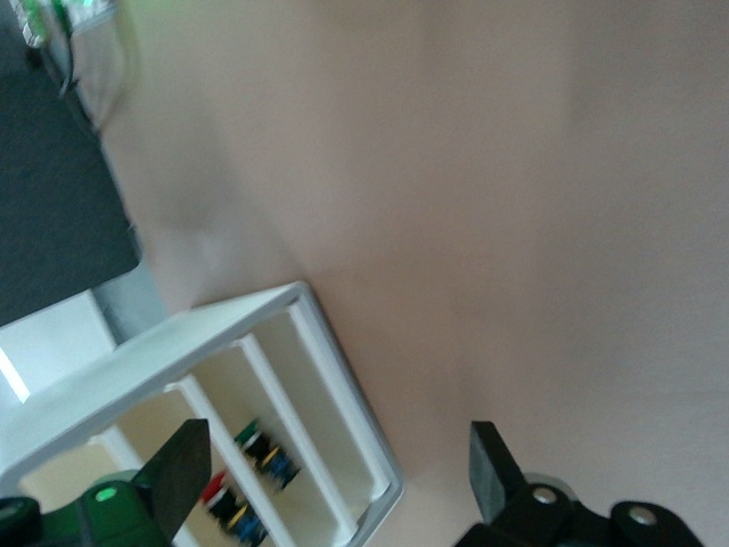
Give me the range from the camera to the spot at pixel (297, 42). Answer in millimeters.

342 millimeters from the camera.

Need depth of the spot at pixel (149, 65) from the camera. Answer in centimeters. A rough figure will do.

About 49 centimeters.

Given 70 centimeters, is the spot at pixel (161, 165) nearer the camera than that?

yes

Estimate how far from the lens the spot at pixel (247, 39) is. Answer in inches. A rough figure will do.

About 15 inches from the camera.

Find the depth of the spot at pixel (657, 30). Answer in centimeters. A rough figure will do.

Around 20 centimeters.

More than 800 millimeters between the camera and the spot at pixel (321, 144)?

no

